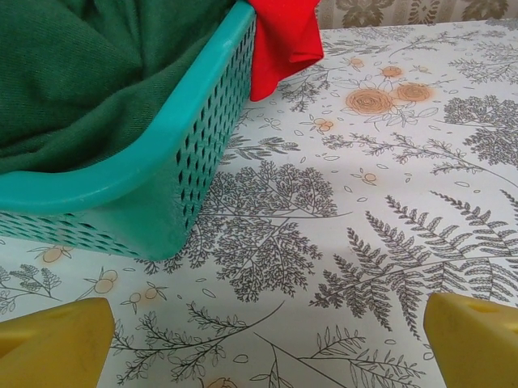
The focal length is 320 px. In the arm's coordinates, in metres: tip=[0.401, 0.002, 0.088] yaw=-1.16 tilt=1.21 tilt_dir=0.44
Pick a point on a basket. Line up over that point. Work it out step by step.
Basket: pixel (132, 205)
Spot straight below the gripper: (280, 373)
Error right in the image ≈ -0.049 m
Error up in the image ≈ 0.039 m
Image right, in the arm's axes = (cos(yaw), sin(yaw)) = (cos(-1.16), sin(-1.16)) = (0.399, -0.917)
Image up, in the arm's axes = (-sin(yaw), cos(yaw)) = (0.917, 0.399)
Move = error right * image right + error up * image up = -0.049 * (0.399, -0.917) + 0.039 * (0.917, 0.399) = (0.016, 0.060) m
New position = tip + move = (0.401, 0.002) + (0.016, 0.060) = (0.417, 0.062) m
Length of the move = sqrt(0.016^2 + 0.060^2) = 0.062 m
Lined up already (within 0.02 m)? 0.062 >= 0.02, so no
